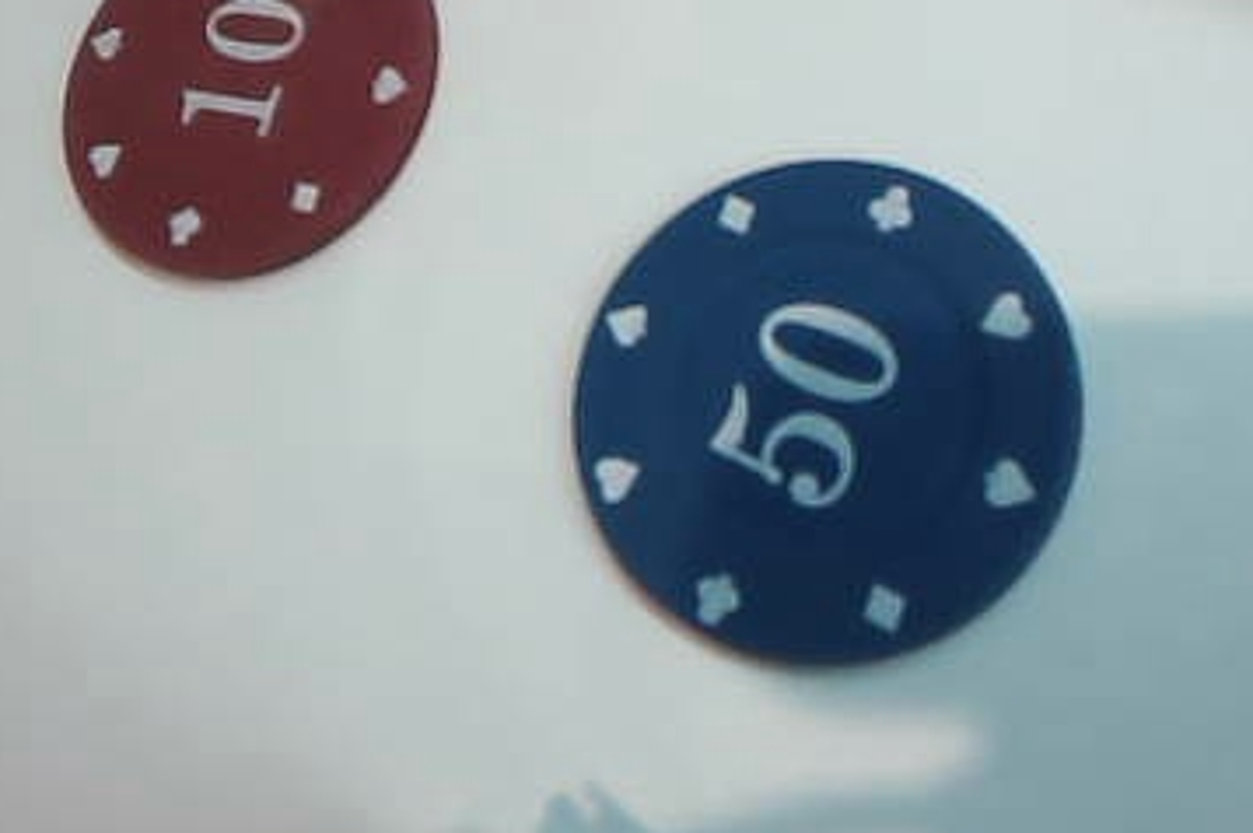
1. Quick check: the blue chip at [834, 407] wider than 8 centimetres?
no
